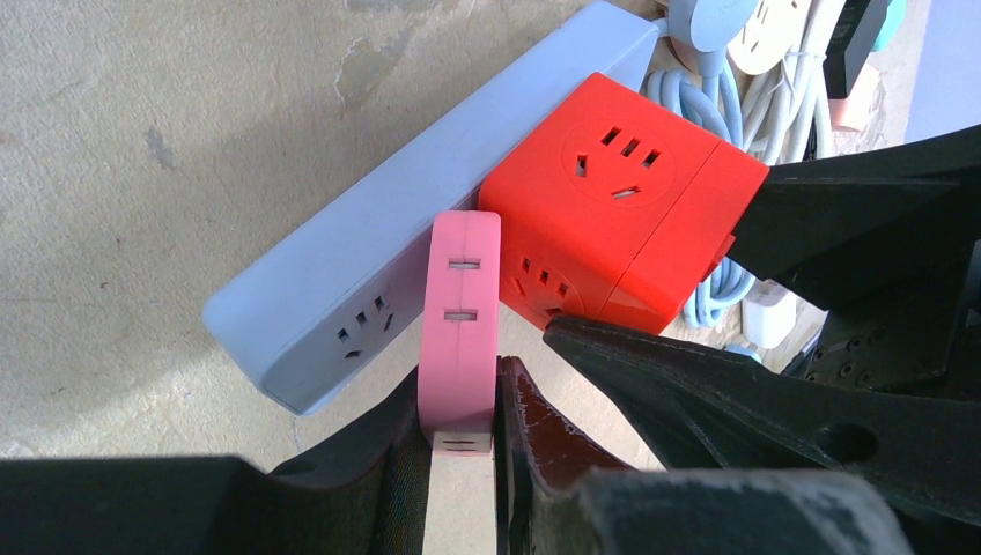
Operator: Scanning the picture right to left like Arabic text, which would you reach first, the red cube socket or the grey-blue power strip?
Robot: The red cube socket.
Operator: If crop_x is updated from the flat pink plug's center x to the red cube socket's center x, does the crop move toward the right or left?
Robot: Right.
